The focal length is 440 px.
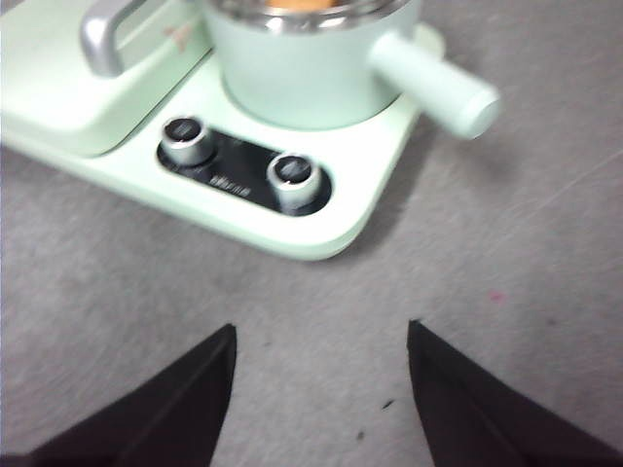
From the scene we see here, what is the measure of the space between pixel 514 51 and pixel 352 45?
0.870 feet

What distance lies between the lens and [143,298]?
0.318m

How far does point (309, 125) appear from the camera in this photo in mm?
321

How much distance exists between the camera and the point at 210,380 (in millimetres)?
99

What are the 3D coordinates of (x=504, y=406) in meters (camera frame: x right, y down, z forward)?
(0.033, 0.031, 0.078)

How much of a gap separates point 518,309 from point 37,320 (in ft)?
1.101

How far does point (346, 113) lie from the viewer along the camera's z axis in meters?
0.316

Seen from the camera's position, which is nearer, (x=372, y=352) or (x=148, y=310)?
(x=372, y=352)

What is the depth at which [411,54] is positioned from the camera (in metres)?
0.269

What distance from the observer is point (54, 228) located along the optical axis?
0.356 meters

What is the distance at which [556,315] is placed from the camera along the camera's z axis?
298 mm

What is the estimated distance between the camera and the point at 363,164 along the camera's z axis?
1.009 ft

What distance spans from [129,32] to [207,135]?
0.106 metres

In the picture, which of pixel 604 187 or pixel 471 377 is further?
pixel 604 187

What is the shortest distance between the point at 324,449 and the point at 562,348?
16.5 cm

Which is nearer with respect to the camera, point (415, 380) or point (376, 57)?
point (415, 380)

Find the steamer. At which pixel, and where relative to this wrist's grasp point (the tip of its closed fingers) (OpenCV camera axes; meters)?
(303, 79), offset (-0.011, -0.129, 0.164)

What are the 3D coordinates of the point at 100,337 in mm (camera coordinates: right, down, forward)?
(-150, 72, 303)
